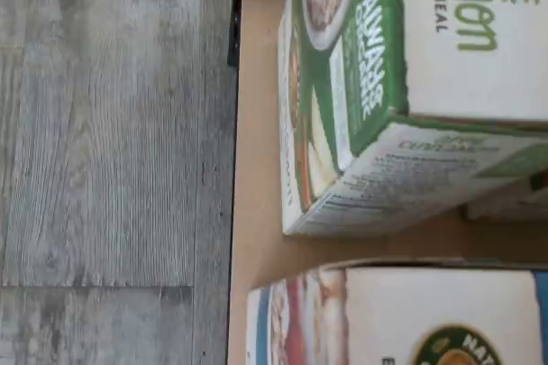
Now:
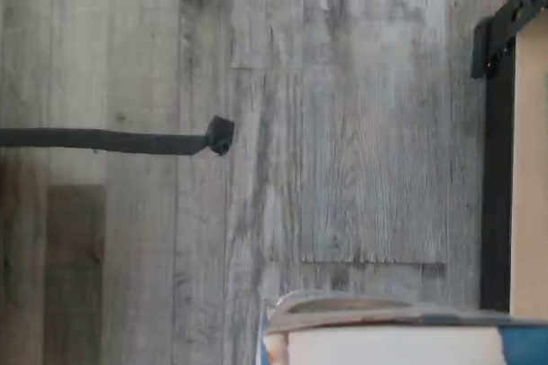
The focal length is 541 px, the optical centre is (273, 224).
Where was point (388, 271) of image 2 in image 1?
[119, 297]
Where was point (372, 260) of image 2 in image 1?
[98, 283]
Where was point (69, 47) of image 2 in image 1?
out of view
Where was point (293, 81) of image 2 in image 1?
[11, 62]
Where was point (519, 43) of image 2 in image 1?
[243, 3]
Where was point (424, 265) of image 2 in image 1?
[164, 289]
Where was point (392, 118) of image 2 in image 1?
[133, 108]
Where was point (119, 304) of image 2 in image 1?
out of view
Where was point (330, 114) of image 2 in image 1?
[55, 102]
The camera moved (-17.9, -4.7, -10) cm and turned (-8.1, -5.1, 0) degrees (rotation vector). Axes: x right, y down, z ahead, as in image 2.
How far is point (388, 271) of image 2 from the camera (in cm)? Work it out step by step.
Same point in image 1: (119, 297)
Lens distortion: small
Corrected for the turn = (119, 297) rotated by (8.1, 5.1, 0) degrees = (171, 219)
Shift in x = 171 - 388 = -217 px
Pixels from centre = 171 - 273 = -102 px
Depth = (focal length * move right - pixels from centre * move ahead) / shift = (541 * (-17.9) - (-102) * (-10)) / (-217) = (-9683.9 - 1020) / (-217) = -10703.9 / (-217) = 49.3 cm
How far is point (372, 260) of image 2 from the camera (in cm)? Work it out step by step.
Same point in image 1: (98, 283)
Lens distortion: small
Corrected for the turn = (98, 283) rotated by (8.1, 5.1, 0) degrees = (151, 206)
Shift in x = 151 - 372 = -221 px
Pixels from centre = 151 - 273 = -122 px
Depth = (focal length * move right - pixels from centre * move ahead) / shift = (541 * (-17.9) - (-122) * (-10)) / (-221) = (-9683.9 - 1220) / (-221) = -10903.9 / (-221) = 49.3 cm
